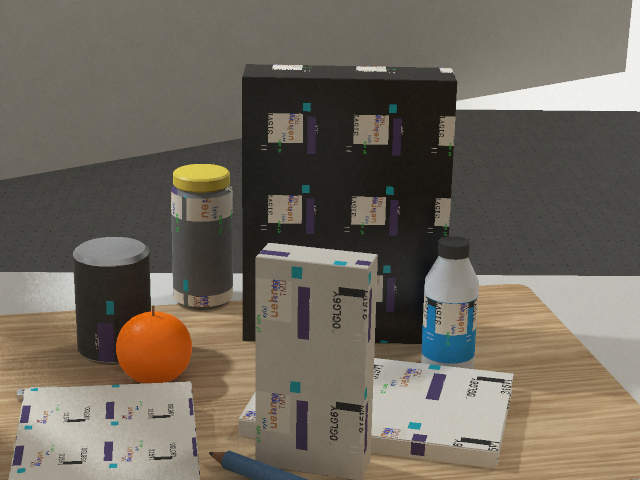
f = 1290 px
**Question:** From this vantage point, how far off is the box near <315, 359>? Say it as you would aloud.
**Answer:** Three feet.

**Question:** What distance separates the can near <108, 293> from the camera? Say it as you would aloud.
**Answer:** Four feet.

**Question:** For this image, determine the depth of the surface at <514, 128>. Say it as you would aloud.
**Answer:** Eighteen feet.

